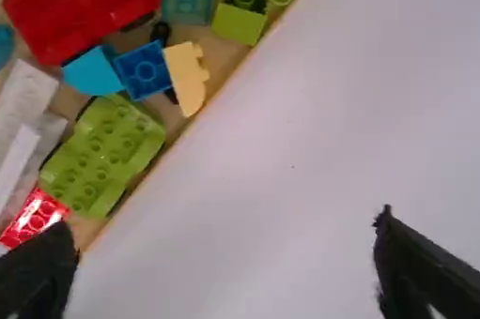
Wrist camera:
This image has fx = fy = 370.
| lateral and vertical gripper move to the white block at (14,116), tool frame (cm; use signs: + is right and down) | -15.1, 5.0 |
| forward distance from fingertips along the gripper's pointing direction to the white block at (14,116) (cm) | 16.2 |
